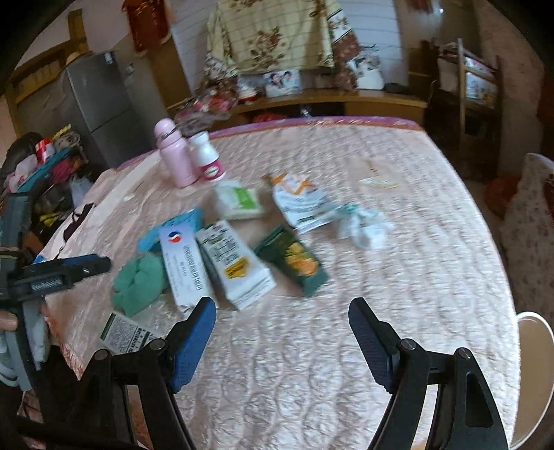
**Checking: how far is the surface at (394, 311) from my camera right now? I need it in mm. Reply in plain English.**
Along the camera's viewing axis, the surface at (394, 311) is 181 mm out.

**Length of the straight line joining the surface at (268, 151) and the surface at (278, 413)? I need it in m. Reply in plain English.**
Going straight from the surface at (268, 151) to the surface at (278, 413) covers 0.49 m.

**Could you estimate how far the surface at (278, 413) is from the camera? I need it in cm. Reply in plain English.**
From where the picture was taken, the surface at (278, 413) is about 14 cm away.

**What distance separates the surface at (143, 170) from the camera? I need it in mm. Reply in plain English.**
Relative to the camera, the surface at (143, 170) sits at a depth of 617 mm.

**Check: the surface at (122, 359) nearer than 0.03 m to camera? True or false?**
False.

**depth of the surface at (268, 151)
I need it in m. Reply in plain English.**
The range from the camera to the surface at (268, 151) is 0.47 m.

